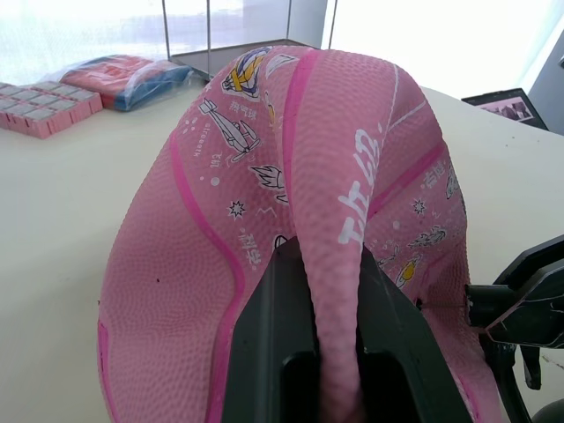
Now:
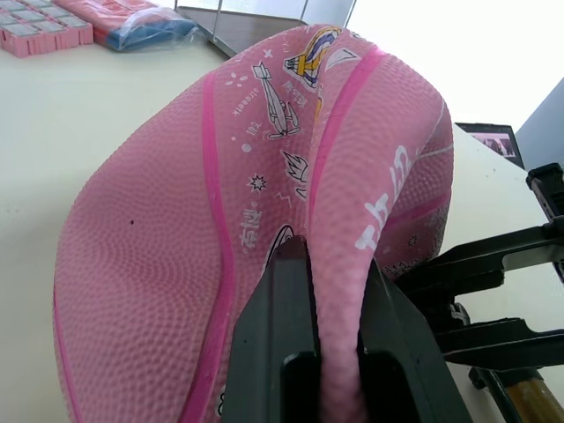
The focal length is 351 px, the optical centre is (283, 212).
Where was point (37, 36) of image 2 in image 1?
[54, 116]
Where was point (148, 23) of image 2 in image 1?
[148, 79]
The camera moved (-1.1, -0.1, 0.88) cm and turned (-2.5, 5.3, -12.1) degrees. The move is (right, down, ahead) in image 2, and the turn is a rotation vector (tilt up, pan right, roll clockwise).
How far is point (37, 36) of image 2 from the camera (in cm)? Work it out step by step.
In image 1: (54, 116)
Lens distortion: small
Without the rotation = (54, 116) rotated by (2.5, -5.3, 12.1) degrees = (30, 39)
Disparity in x = 30 - 37 = -7 px, too small to triangulate
Depth by eye ≈ 33.2 cm
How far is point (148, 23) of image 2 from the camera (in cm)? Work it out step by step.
In image 1: (148, 79)
Lens distortion: small
Without the rotation = (148, 79) rotated by (2.5, -5.3, 12.1) degrees = (141, 25)
Disparity in x = 141 - 148 = -7 px, too small to triangulate
Depth by eye ≈ 41.3 cm
